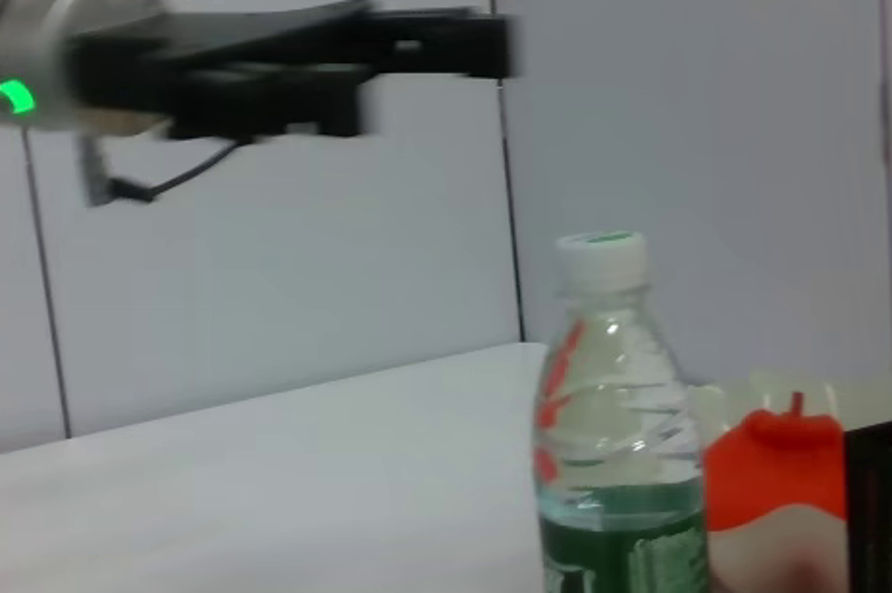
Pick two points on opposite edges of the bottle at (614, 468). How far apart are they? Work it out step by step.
Actual size: about 5.9 cm
Edges: (534, 473), (701, 464)
Apparent size = sqrt((701 - 534)^2 + (473 - 464)^2) = 167 px
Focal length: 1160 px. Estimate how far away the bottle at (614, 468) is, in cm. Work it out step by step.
Depth = focal length * actual size / apparent size = 1160 * 5.9 / 167 = 41.0 cm
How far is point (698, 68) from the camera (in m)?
0.798
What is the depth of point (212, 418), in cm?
90.9
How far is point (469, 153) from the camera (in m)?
1.019
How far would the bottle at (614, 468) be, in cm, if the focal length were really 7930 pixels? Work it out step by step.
Depth = focal length * actual size / apparent size = 7930 * 5.9 / 167 = 280.2 cm
